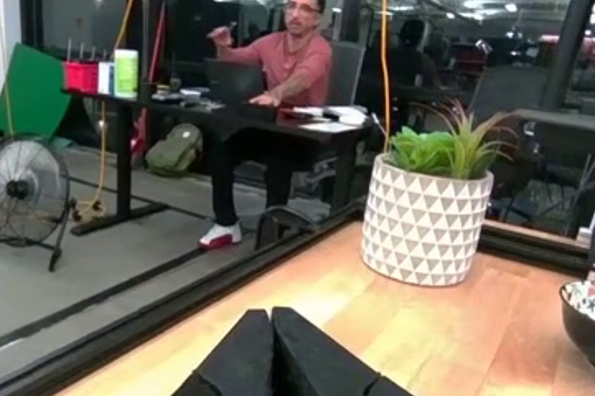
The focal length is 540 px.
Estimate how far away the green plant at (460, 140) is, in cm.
59.5
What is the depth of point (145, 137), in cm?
361.5
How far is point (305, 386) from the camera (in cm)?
7.5
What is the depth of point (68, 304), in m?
2.15
